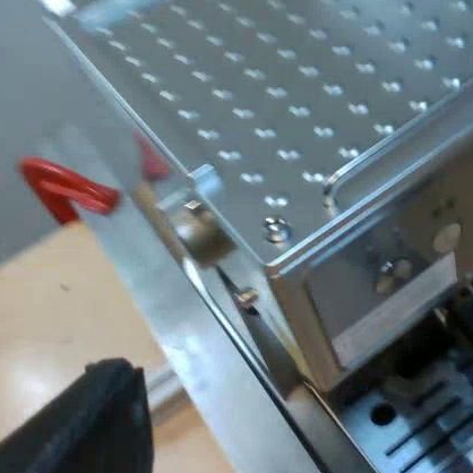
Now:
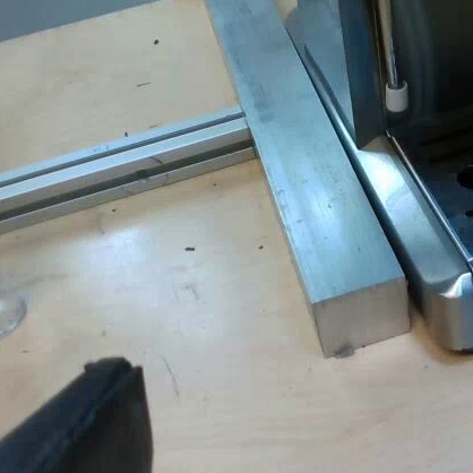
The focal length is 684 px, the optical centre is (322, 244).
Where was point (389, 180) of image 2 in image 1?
[319, 430]
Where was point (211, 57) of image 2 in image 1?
[120, 293]
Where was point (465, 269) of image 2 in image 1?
out of view
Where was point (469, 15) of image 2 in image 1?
hidden
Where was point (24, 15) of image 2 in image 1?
out of view
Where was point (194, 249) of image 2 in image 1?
out of view
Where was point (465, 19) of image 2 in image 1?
hidden
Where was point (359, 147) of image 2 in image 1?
[285, 400]
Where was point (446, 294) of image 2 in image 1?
out of view
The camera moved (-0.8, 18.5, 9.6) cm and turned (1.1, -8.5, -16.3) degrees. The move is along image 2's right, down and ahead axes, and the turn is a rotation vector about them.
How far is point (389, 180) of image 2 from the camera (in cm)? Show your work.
Match in image 1: (319, 430)
Lens distortion: small
Corrected for the turn = (319, 430) rotated by (-1.1, 8.5, 16.3) degrees = (365, 451)
Shift in y = 451 - 180 = 271 px
Pixels from centre = 451 - 244 = 207 px
Depth = (focal length × move down - pixels from centre × move ahead) / shift = (684 × 18.5 - 207 × 9.6) / 271 = (12654 - 1987.2) / 271 = 10666.8 / 271 = 39.4 cm
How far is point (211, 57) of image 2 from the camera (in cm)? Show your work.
Match in image 1: (120, 293)
Lens distortion: small
Corrected for the turn = (120, 293) rotated by (-1.1, 8.5, 16.3) degrees = (218, 261)
Shift in y = 261 - 57 = 204 px
Pixels from centre = 261 - 244 = 17 px
Depth = (focal length × move down - pixels from centre × move ahead) / shift = (684 × 18.5 - 17 × 9.6) / 204 = (12654 - 163.2) / 204 = 12490.8 / 204 = 61.2 cm
